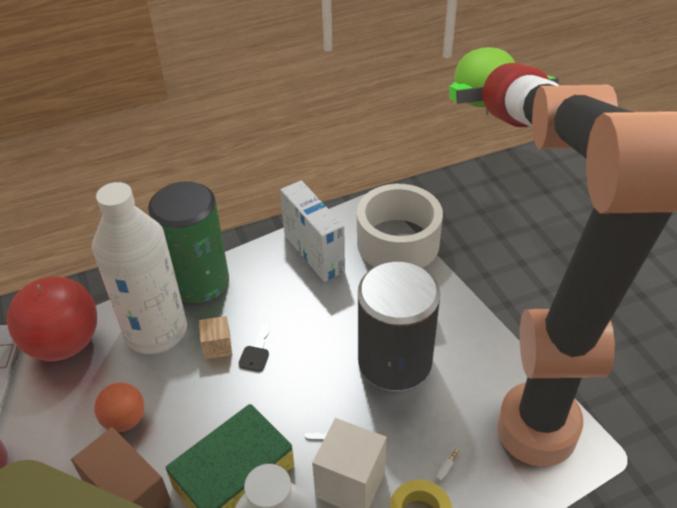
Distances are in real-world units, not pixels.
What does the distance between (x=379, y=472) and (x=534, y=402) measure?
143 millimetres

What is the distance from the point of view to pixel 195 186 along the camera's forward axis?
0.76m

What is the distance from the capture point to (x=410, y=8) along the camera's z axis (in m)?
2.62

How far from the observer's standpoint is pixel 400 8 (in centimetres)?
262.2

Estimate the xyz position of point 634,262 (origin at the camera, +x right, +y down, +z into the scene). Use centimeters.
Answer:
(18.2, 0.5, 46.9)

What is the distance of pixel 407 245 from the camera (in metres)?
0.81

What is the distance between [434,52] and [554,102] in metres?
1.85

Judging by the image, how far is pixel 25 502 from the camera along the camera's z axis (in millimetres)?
576

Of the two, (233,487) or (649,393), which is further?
(649,393)

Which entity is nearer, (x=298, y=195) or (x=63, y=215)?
(x=298, y=195)

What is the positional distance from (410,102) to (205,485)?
1.76 metres

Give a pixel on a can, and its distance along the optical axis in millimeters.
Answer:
(397, 325), 660 millimeters

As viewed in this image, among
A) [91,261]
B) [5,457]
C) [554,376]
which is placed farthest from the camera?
[91,261]

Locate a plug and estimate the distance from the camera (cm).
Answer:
[446, 466], 67.2 cm

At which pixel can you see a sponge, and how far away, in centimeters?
(228, 460), 65.0 centimeters

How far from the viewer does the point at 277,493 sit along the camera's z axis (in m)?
0.49

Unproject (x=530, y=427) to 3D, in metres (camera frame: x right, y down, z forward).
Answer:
(0.167, 0.152, 0.666)

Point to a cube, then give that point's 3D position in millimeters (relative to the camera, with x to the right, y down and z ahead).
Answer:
[215, 337], at (-121, 82, 750)

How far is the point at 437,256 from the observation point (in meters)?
0.86

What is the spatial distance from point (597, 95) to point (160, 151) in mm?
1619

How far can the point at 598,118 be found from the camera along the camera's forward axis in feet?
1.40
